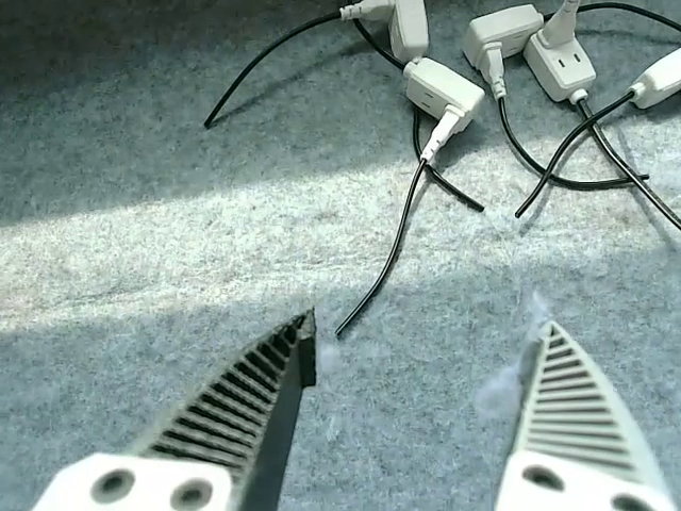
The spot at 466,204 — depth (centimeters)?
31.9cm
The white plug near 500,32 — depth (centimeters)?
32.9cm
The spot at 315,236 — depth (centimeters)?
31.6cm
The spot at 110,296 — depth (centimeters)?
31.0cm
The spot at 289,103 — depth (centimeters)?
35.2cm
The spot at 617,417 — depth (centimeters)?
8.7cm
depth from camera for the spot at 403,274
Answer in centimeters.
30.5cm
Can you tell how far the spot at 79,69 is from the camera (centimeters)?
37.2cm
